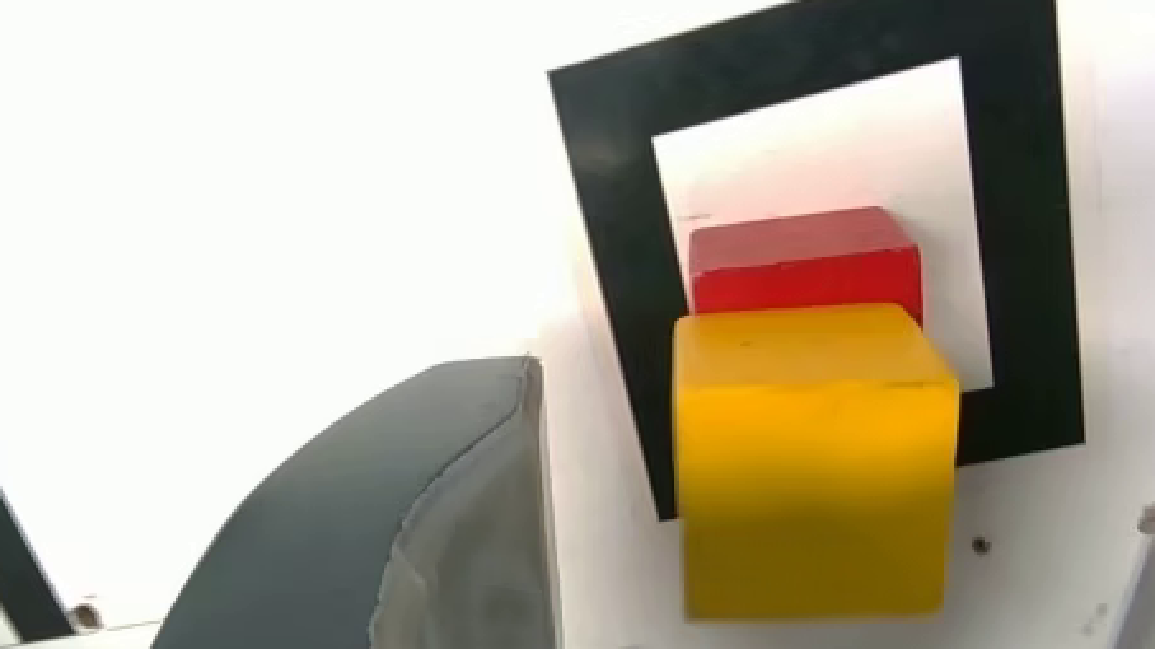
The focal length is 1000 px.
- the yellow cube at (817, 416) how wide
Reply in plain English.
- That'd be about 1.6 in.
